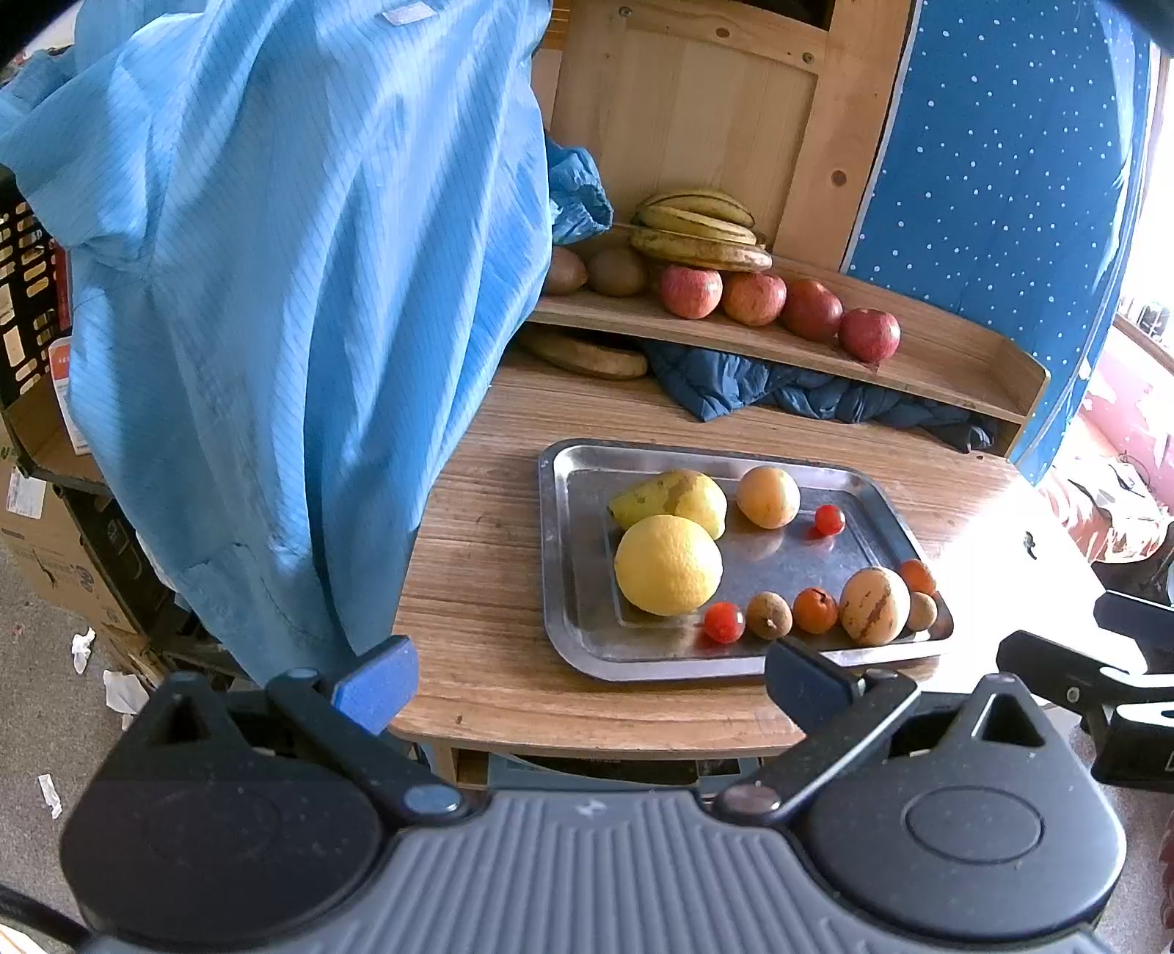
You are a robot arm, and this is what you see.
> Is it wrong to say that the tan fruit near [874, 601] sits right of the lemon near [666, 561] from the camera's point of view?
No.
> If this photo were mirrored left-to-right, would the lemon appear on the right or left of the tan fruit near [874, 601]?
Right.
